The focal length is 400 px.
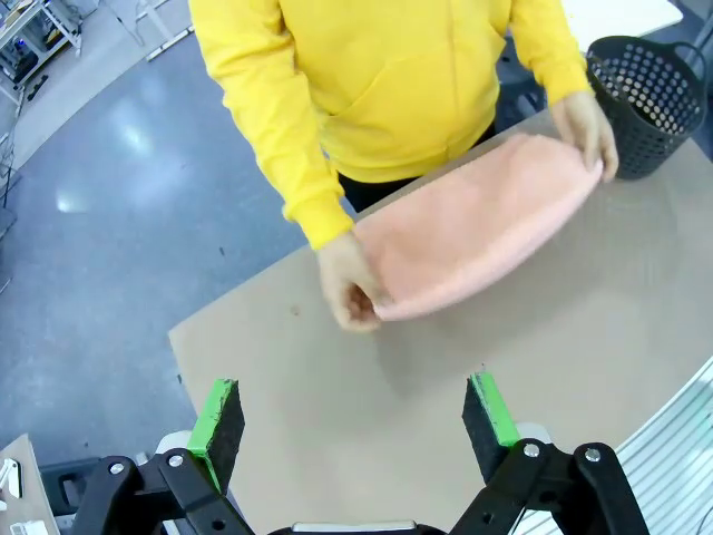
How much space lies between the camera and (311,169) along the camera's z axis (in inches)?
19.99

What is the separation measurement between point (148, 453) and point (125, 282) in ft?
2.858

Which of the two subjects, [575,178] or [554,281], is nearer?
[575,178]

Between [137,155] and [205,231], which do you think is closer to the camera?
[205,231]

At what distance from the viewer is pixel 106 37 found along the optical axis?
281.9cm

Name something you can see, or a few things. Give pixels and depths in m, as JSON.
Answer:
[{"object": "towel", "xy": [474, 223], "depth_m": 0.616}]

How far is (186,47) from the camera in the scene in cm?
244.7

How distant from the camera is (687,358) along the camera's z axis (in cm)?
53.3

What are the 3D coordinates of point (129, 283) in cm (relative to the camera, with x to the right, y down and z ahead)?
(-116.0, 5.0, 185.9)

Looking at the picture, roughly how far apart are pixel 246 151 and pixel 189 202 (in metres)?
0.392

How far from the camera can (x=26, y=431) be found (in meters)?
1.720

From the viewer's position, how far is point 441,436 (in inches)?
23.37

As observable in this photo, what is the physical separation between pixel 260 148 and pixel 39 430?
235.3 centimetres

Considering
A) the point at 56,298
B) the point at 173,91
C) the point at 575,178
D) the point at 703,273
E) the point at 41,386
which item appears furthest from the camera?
the point at 173,91

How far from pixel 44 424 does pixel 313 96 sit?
235.0cm

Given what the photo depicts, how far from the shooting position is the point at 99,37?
2.869 metres

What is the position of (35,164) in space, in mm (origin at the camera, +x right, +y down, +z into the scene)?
(-2594, -886, 2451)

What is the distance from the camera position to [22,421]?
1742mm
